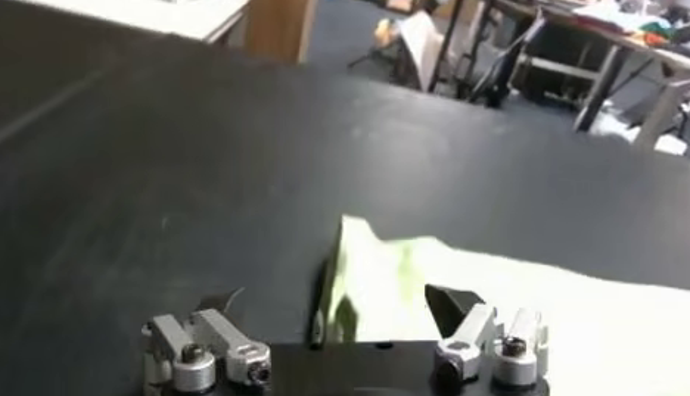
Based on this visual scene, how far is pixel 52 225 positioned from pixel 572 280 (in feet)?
1.027

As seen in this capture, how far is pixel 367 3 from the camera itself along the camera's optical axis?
18.876 ft

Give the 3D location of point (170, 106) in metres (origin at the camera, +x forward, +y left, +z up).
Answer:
(0.412, 0.153, 0.080)

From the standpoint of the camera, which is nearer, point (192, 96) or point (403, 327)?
point (403, 327)

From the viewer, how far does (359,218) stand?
33.9 centimetres

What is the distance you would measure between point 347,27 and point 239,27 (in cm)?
360.9

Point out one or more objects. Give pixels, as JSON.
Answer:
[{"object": "shirt", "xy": [555, 336]}]

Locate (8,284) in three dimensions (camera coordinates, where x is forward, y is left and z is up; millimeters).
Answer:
(214, 155, -40)

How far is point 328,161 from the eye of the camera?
39.8 centimetres

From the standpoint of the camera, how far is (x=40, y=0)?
1.920 feet

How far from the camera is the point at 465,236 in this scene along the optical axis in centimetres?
35.4

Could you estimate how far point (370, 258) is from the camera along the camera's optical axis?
0.284 m

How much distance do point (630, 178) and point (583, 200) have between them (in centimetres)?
11.7

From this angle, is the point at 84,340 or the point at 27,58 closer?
the point at 84,340

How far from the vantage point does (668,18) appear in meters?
2.521

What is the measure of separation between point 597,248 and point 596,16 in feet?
5.677

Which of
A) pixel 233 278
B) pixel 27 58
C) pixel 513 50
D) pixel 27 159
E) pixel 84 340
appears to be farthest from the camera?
pixel 513 50

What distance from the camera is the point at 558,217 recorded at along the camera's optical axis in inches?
16.34
